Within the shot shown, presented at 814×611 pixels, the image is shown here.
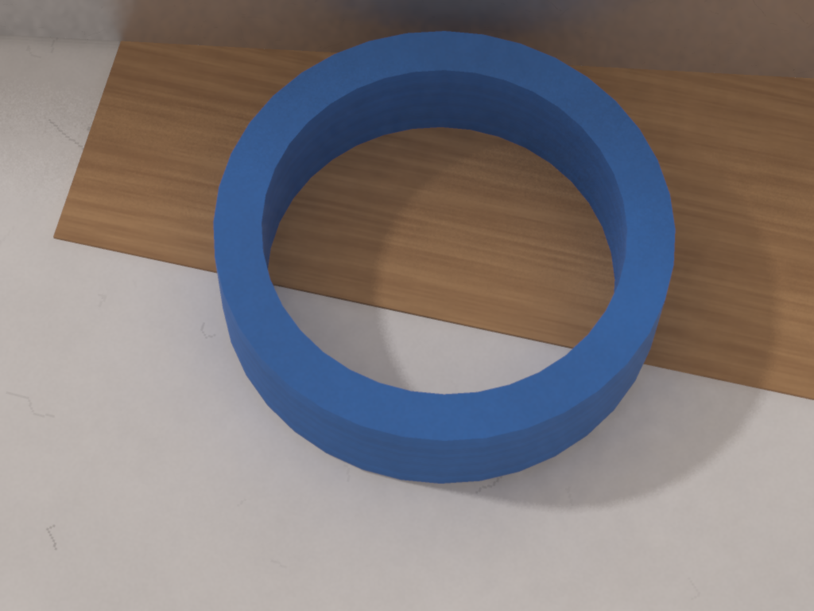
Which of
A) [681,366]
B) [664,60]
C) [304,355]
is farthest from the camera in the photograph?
[664,60]

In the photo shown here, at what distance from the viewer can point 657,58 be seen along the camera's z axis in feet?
1.499

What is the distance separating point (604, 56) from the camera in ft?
1.501

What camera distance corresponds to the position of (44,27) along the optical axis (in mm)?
459

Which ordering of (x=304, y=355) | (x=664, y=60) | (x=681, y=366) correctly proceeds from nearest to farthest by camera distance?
1. (x=304, y=355)
2. (x=681, y=366)
3. (x=664, y=60)

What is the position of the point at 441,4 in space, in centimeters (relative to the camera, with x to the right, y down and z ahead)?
(0.8, -6.7, 44.2)

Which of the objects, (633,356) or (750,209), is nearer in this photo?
(633,356)

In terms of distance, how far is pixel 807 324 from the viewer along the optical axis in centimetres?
43.4

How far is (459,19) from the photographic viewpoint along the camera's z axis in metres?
0.447

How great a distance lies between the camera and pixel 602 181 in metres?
0.431

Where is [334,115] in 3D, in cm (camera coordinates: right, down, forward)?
(-1.6, -4.1, 43.3)

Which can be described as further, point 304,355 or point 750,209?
point 750,209

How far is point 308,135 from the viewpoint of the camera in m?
0.431

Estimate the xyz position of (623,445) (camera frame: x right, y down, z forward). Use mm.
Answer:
(46, 29, 422)

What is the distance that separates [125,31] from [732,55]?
13.9 centimetres

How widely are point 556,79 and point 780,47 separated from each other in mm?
56

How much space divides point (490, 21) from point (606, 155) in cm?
4.6

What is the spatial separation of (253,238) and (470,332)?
0.175 ft

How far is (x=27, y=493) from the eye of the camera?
1.362 ft

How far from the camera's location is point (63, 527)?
1.352 feet

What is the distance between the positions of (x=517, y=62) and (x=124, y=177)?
9.1 cm

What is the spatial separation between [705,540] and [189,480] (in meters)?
0.108

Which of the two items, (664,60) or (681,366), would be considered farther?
(664,60)
